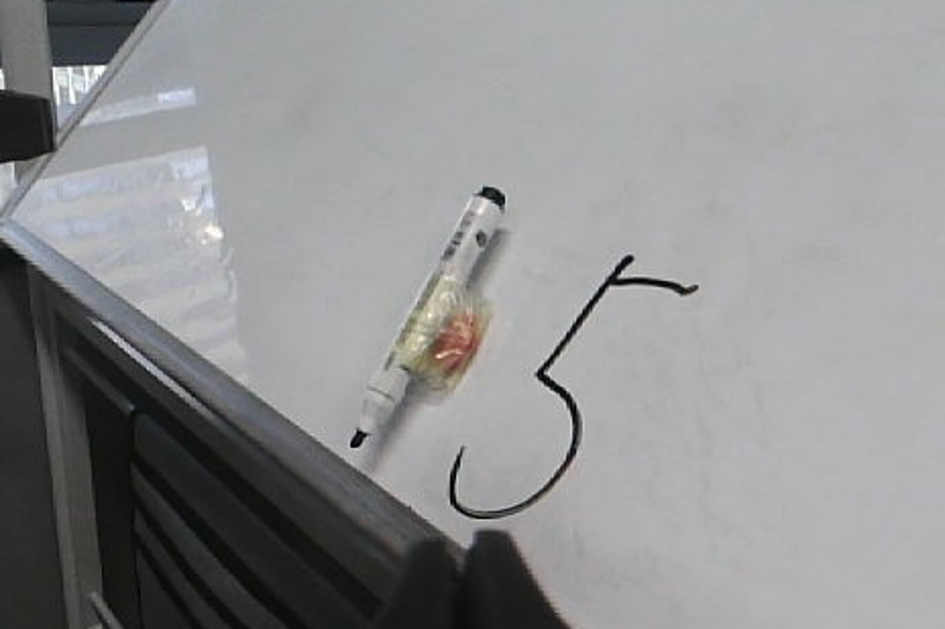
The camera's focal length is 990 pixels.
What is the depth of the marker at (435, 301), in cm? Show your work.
Physical span: about 13.1 cm
Endpoints: (356, 447), (496, 189)
Span in pixels = sqrt((496 - 356)^2 + (447 - 189)^2) = 294 px
Depth = focal length * physical span / span in pixels = 990 * 13.1 / 294 = 44.1 cm
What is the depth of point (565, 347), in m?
0.410
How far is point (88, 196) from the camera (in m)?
0.772
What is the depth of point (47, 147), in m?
0.376
